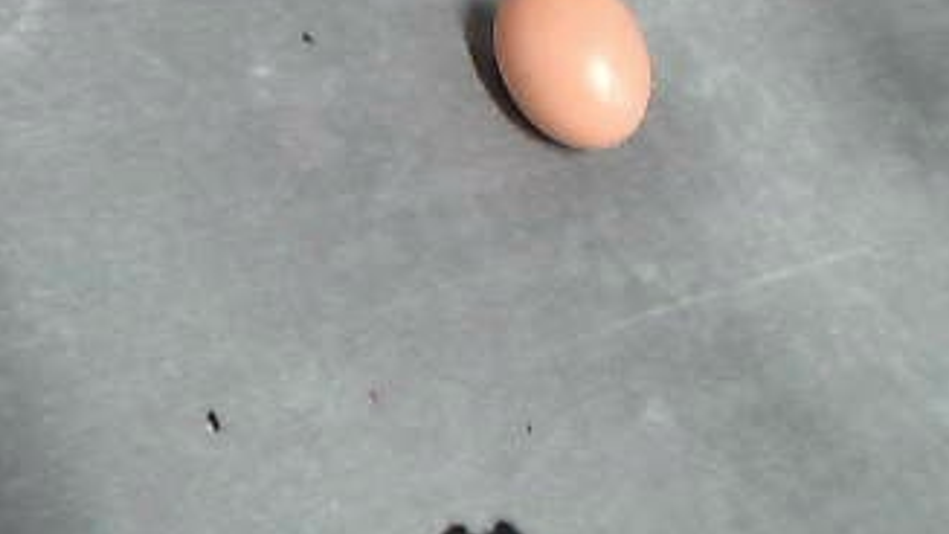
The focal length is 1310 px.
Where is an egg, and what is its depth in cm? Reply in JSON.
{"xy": [567, 36], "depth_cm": 38.8}
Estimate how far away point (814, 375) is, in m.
0.416
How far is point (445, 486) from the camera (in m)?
0.340
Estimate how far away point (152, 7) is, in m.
0.363
